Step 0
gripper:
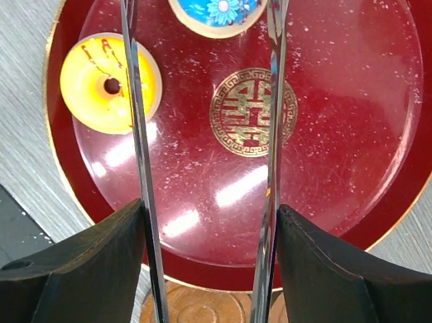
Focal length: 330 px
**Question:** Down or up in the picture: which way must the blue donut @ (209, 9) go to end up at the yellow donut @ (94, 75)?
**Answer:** down

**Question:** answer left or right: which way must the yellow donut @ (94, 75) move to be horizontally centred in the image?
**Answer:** right

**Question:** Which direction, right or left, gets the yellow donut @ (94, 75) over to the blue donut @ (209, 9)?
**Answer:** right

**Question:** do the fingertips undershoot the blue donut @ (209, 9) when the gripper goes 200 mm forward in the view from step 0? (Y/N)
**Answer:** N

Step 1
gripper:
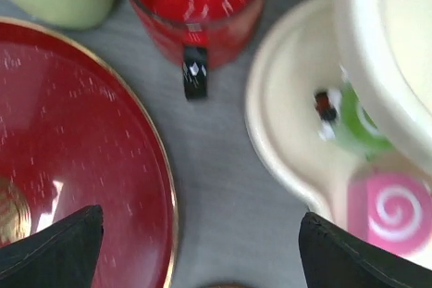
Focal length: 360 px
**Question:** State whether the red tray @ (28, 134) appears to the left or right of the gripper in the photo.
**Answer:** left

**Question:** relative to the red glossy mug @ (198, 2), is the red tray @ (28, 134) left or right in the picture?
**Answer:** left

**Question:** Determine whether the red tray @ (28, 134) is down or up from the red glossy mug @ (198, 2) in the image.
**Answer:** down

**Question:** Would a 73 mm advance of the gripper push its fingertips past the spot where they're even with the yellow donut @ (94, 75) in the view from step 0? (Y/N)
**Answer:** N

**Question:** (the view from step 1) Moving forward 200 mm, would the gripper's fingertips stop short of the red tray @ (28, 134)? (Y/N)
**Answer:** N

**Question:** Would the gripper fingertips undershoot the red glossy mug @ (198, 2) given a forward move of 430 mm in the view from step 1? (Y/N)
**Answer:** N

